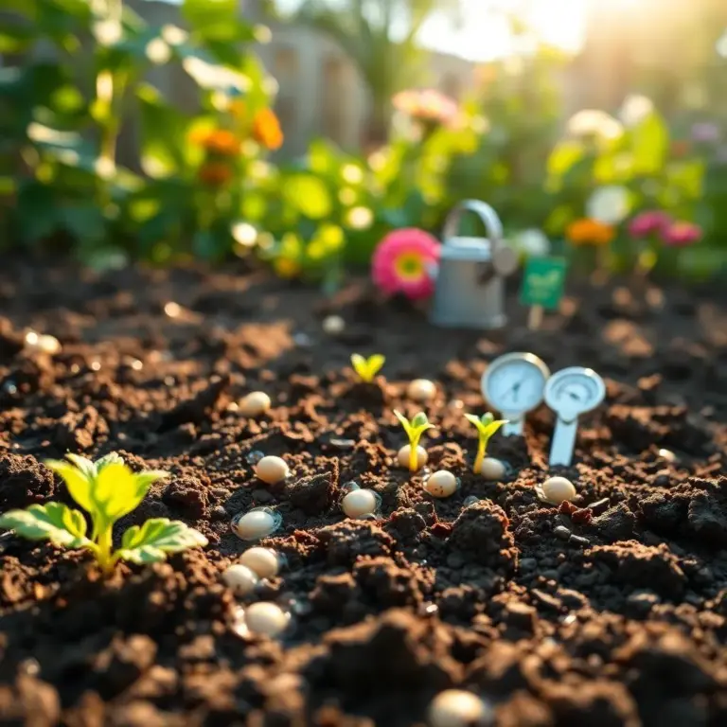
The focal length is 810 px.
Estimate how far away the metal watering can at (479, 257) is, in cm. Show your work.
Edge pixels: (482, 201), (462, 327)
Actual size: about 9.6 cm
Apparent size = sqrt((482 - 462)^2 + (327 - 201)^2) = 128 px
Distance from the camera = focal length * actual size / apparent size = 810 * 9.6 / 128 = 60.8 cm
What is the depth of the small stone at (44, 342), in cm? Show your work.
Edge pixels: (24, 336), (61, 349)
Actual size: about 2.3 cm
Apparent size = sqrt((61 - 24)^2 + (349 - 336)^2) = 39 px
Distance from the camera = focal length * actual size / apparent size = 810 * 2.3 / 39 = 47.8 cm
